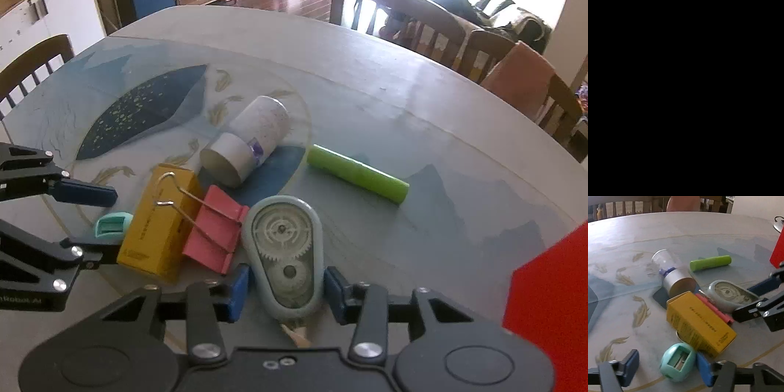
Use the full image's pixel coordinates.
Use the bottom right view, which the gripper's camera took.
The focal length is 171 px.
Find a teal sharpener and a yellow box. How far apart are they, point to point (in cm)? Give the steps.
Teal sharpener: at (677, 364), depth ~ 13.7 cm
Yellow box: at (699, 322), depth ~ 15.3 cm
Difference in the image plane ~ 3.9 cm
Depth difference = 15.3 - 13.7 = 1.6 cm
Total distance = sqrt(difference in the image plane**2 + depth difference**2) = sqrt(3.9**2 + 1.6**2) = 4.2 cm
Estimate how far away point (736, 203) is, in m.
0.912
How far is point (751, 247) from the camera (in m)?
0.338
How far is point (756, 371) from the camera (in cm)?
8.2
